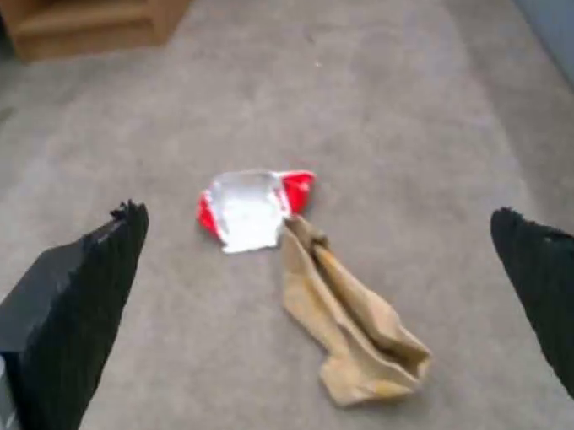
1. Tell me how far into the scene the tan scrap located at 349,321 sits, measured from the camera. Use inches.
About 15.2 in
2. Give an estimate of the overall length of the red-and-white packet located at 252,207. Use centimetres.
About 14.0 cm
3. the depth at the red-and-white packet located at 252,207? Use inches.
About 20.6 in
